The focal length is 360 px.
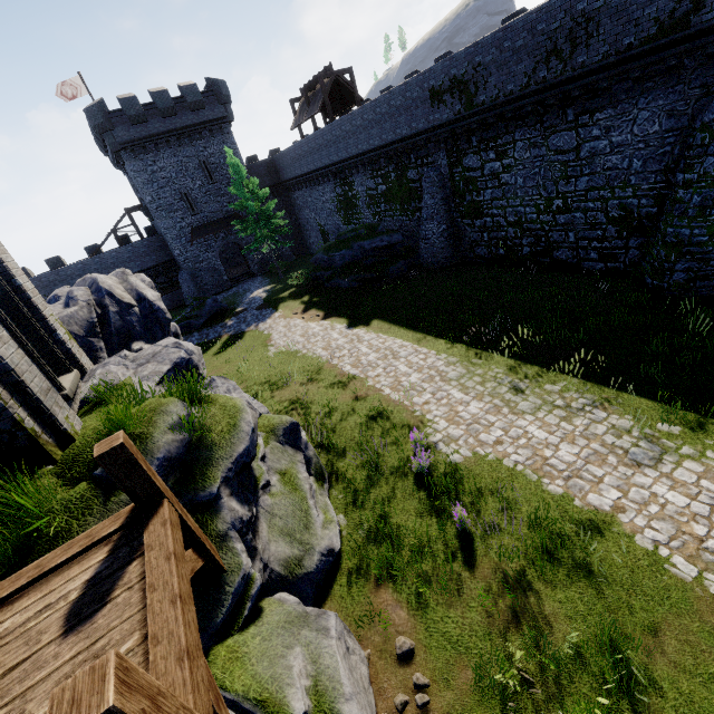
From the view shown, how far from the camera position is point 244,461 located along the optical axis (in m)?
6.98

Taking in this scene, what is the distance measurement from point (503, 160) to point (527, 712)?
793 inches

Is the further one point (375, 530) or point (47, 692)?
point (375, 530)

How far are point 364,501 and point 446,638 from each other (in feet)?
10.9

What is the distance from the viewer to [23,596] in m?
4.16

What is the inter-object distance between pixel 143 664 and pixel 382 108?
26409mm

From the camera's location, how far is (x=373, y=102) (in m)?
22.4

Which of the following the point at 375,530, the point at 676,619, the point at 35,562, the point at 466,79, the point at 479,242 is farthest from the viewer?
the point at 479,242

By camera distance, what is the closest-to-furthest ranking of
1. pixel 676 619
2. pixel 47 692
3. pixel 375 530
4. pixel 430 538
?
pixel 47 692
pixel 676 619
pixel 430 538
pixel 375 530

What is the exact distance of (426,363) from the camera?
13.5 meters

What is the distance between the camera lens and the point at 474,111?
17.2m

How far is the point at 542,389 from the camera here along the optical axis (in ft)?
34.3

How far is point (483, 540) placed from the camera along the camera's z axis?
23.3 feet

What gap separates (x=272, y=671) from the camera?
4859mm

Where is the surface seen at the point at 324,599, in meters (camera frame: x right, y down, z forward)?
(-0.64, 4.75, 6.98)

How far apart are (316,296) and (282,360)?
947 cm

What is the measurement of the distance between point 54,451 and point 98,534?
9.37 feet

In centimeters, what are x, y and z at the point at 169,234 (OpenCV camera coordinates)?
(-1776, -1154, 3372)

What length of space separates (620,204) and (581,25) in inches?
255

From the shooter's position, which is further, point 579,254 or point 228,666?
point 579,254

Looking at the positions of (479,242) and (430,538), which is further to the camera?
(479,242)

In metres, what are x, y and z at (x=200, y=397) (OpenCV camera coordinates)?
(-3.47, 0.90, 7.91)

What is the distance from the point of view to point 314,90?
29.8m
